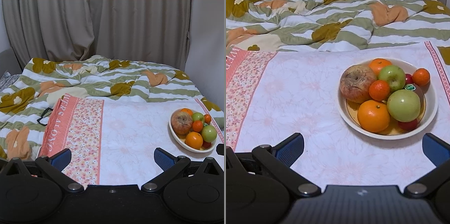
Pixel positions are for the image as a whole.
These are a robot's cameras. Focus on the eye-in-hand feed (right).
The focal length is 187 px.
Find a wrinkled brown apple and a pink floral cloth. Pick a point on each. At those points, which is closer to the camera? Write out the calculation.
Wrinkled brown apple: pixel (356, 83), depth ≈ 33.2 cm
Pink floral cloth: pixel (300, 92), depth ≈ 40.7 cm
Depths: 33.2 < 40.7
Answer: wrinkled brown apple
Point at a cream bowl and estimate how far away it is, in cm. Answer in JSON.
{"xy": [430, 109], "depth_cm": 34.5}
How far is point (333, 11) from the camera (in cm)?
101.1
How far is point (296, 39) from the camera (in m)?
0.84
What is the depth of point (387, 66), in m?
0.34
